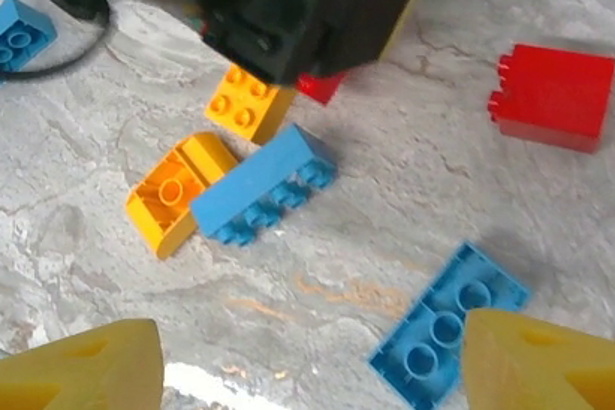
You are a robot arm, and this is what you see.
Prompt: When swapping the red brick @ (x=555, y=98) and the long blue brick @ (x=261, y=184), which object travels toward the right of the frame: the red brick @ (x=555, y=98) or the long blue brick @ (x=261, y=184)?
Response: The long blue brick

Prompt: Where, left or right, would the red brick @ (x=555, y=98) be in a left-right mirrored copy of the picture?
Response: Left

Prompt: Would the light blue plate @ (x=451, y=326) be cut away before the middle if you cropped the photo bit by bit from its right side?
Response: Yes

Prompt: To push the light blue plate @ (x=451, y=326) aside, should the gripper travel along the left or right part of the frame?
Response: Right

